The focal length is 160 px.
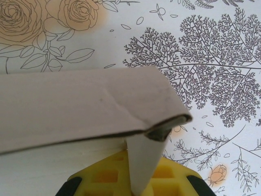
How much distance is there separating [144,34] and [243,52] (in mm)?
98

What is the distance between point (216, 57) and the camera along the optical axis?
0.465 feet

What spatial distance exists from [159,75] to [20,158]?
11.7 cm

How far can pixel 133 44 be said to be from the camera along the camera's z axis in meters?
0.12

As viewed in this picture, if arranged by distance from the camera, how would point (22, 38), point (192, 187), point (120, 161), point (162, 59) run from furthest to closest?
point (162, 59) → point (22, 38) → point (120, 161) → point (192, 187)

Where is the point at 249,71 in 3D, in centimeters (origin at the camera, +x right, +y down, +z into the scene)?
(11.4, -2.5, 15.2)

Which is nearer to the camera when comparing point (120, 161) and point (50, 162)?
point (120, 161)

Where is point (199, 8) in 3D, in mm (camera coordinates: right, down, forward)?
(57, -76, 133)

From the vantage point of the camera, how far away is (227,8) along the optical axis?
14.0 centimetres

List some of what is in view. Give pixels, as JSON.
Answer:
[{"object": "box", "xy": [73, 106]}]

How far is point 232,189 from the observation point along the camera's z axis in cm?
16.0

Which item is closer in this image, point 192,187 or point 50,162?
point 192,187

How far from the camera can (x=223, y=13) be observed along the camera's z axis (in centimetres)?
13.9

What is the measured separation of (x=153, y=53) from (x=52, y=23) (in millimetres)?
77

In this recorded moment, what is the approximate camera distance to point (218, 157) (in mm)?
152

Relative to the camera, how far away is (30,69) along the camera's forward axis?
0.11 meters

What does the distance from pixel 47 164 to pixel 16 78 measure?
0.07 metres

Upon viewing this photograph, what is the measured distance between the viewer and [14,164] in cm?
11.0
